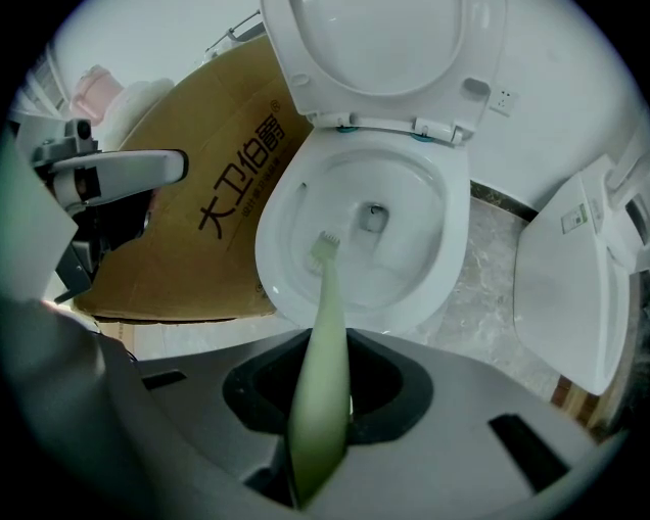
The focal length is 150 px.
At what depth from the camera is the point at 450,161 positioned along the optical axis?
8.18 inches

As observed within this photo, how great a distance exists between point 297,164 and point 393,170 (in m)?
0.222

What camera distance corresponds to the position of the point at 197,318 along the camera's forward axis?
13.07 inches

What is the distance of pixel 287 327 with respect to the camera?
632 mm

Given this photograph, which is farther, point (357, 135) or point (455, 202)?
point (357, 135)

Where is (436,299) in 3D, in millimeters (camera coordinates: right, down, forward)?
(149, 54, 176)

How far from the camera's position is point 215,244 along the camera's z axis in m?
0.325

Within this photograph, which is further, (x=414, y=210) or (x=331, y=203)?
(x=331, y=203)

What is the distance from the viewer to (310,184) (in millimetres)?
344

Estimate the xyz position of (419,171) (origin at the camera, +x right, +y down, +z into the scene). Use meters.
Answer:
(0.197, -0.185, 0.263)

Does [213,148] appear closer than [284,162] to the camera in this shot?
Yes

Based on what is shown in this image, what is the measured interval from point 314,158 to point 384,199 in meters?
0.219

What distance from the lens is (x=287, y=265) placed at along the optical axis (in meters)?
0.287

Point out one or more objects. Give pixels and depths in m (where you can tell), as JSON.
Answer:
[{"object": "handle", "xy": [323, 324]}, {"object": "bowl", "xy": [440, 273], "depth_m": 0.182}]

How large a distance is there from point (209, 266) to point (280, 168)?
336 mm

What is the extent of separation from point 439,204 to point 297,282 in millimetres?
299

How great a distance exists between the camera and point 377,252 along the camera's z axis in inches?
15.83

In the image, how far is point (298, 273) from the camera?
308mm
